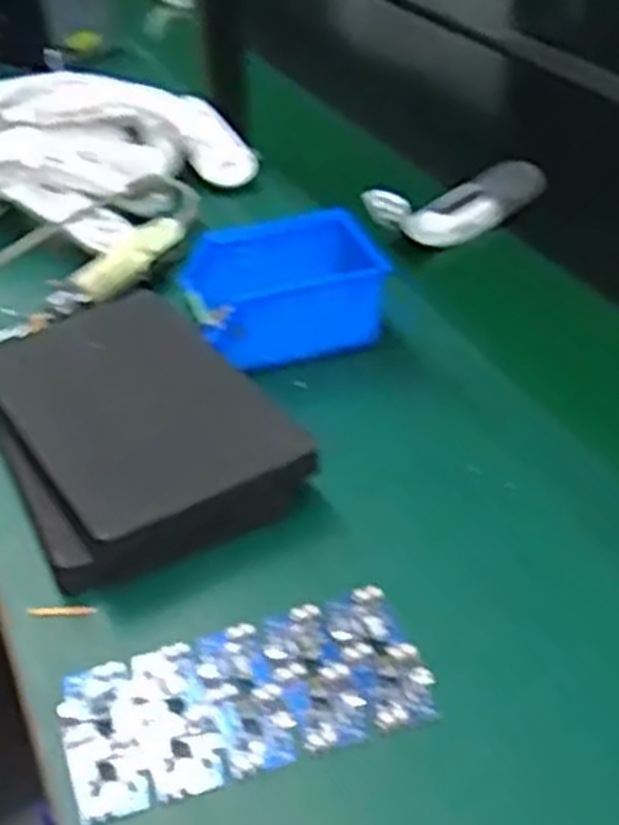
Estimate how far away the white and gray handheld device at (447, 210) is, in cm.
90.9
